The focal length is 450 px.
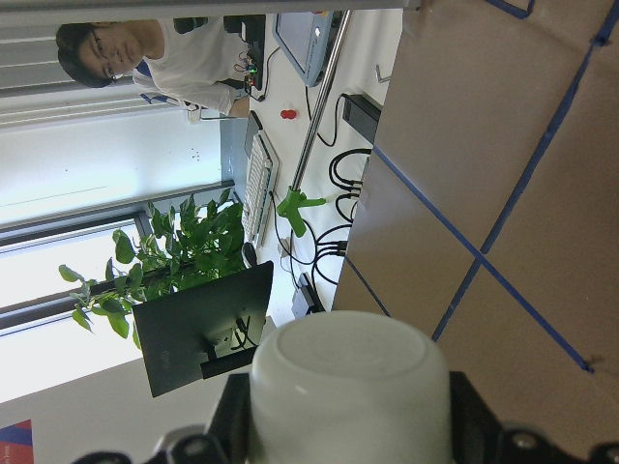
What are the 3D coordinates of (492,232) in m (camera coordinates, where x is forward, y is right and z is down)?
(0.508, 0.204, 0.001)

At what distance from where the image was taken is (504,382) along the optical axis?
54.7 cm

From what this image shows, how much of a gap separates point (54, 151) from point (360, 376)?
383.6cm

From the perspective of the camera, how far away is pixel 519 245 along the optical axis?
47.7 cm

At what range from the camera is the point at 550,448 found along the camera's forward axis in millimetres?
105

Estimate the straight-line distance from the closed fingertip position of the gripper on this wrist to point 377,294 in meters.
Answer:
0.62

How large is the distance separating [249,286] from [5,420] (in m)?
2.03

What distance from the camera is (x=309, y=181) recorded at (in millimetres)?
1062

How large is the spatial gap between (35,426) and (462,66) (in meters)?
2.63

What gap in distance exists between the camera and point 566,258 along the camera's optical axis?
1.416ft

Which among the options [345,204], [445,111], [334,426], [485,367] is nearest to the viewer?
[334,426]

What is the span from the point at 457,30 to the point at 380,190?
0.26 meters

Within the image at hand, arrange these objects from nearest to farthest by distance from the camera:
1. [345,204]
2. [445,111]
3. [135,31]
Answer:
[445,111]
[345,204]
[135,31]

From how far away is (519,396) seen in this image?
1.739 ft

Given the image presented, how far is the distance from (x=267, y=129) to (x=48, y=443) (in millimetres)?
2018

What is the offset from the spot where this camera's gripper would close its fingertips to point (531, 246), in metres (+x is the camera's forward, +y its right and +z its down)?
(0.304, 0.215, -0.043)

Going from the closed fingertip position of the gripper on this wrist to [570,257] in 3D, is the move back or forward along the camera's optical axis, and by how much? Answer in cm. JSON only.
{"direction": "forward", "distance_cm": 26.7}

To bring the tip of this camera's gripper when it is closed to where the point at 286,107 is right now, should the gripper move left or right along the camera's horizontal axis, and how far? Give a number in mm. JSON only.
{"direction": "left", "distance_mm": 72}

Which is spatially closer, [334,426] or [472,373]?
[334,426]

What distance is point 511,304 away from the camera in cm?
50.8

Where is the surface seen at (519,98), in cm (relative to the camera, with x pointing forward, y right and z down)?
(43.6, 20.2, -13.0)

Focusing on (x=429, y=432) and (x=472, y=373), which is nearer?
(x=429, y=432)

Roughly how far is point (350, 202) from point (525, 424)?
19.48 inches

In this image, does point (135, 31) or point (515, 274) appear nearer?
point (515, 274)

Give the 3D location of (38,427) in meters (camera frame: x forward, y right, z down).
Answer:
(2.251, -1.377, 0.987)

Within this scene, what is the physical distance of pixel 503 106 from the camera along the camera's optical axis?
1.494ft

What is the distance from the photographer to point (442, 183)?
0.56m
